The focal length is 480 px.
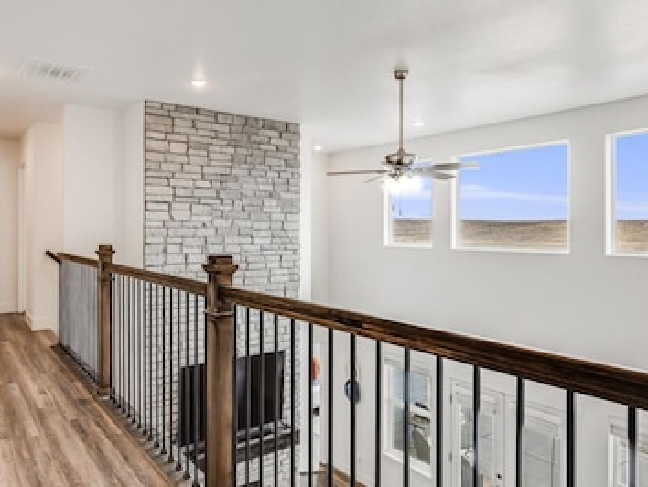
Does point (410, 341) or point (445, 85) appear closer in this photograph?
point (410, 341)

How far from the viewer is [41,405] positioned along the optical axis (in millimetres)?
3018

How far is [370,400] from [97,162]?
17.5 feet

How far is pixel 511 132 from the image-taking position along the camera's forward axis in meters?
6.23

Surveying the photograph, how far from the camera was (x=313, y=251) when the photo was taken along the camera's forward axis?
8671mm

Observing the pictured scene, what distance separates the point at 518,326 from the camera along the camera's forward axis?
609cm

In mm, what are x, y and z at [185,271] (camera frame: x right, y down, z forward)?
(-1578, 313, 5135)

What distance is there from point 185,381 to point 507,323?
153 inches

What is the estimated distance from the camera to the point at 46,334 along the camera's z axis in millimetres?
5115

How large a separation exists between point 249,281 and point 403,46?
3209mm

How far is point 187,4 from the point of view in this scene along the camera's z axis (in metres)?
2.71

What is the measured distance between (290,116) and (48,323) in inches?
152

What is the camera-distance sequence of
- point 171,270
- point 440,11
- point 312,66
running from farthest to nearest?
point 171,270 > point 312,66 > point 440,11

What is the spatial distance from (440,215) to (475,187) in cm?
59

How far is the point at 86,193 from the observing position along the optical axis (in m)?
4.96

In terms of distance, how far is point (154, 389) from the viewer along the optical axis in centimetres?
356

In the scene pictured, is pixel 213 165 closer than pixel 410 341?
No

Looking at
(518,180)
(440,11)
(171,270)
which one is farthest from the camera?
(518,180)

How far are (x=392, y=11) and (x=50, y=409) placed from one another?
3400 mm

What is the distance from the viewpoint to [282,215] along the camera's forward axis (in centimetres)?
609

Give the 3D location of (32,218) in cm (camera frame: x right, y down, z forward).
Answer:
(-376, -32, 552)

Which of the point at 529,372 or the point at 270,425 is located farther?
the point at 270,425

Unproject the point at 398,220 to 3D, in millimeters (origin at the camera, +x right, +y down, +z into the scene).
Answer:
(1037, -366, 7667)
